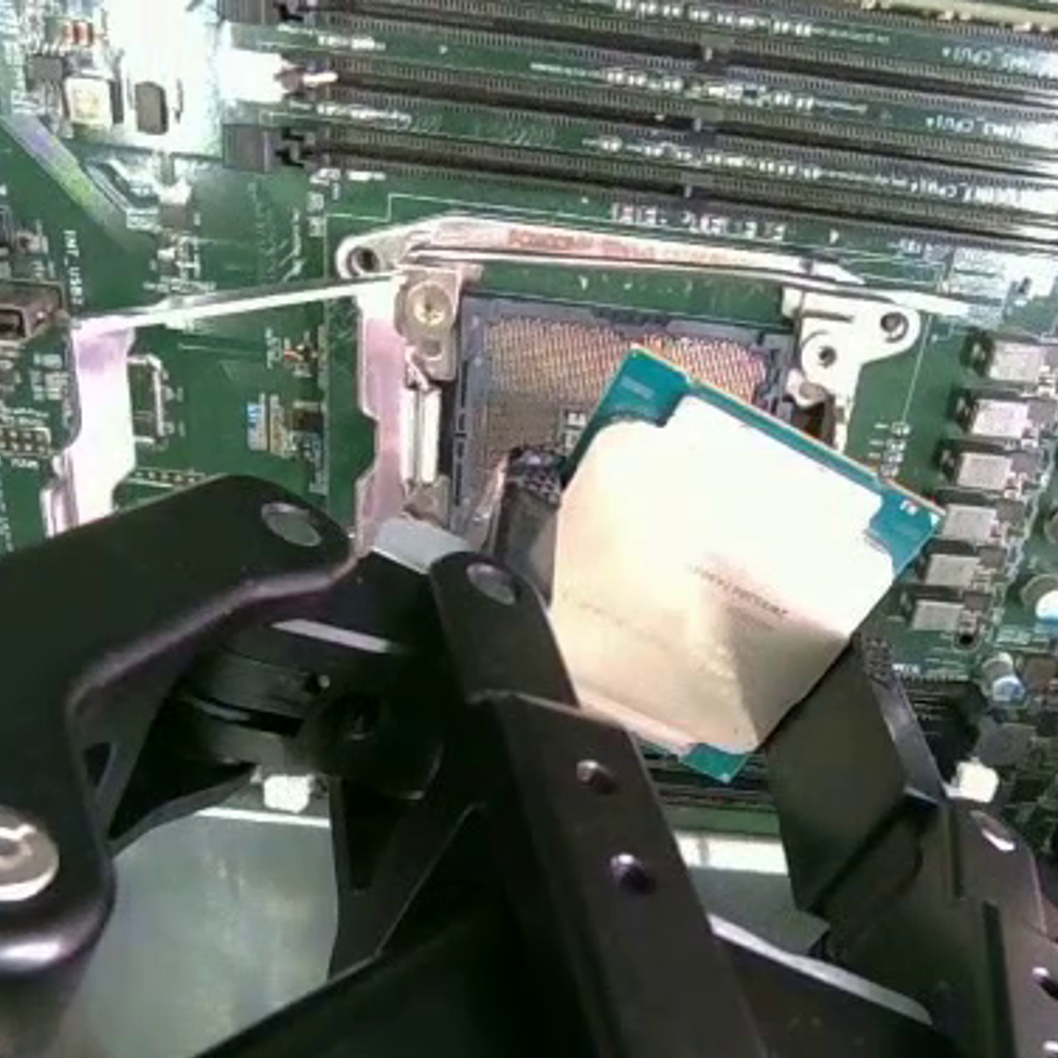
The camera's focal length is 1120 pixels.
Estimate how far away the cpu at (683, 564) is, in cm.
15.5
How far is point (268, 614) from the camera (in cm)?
10.0
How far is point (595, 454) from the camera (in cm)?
13.9
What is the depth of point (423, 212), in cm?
18.7
